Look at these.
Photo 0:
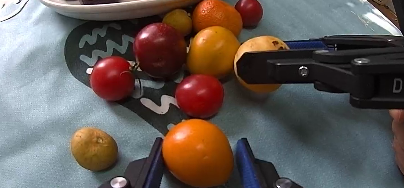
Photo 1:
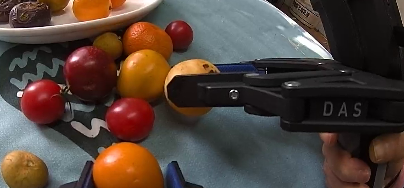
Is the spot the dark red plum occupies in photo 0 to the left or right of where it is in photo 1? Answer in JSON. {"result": "right"}
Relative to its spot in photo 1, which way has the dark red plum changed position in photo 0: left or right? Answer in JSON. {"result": "right"}
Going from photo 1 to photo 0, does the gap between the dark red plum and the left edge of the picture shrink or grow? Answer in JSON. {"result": "grow"}
